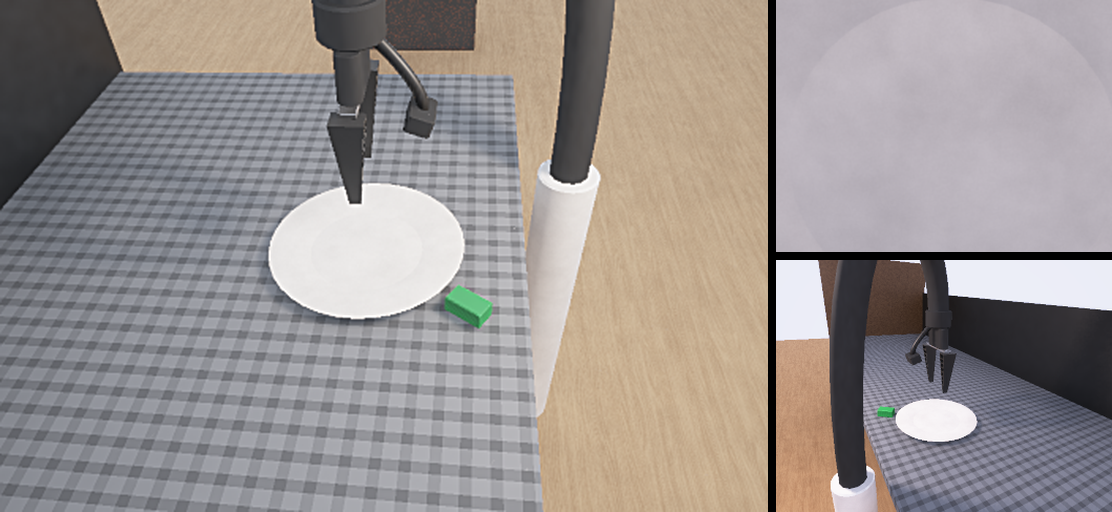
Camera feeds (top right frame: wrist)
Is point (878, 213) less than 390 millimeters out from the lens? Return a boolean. True
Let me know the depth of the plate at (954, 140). 212 millimeters.
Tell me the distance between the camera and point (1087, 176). 212 millimeters.
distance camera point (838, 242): 228 millimeters.
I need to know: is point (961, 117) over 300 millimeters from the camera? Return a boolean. False
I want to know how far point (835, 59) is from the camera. 207 millimeters.
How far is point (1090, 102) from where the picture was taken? 204 millimeters.
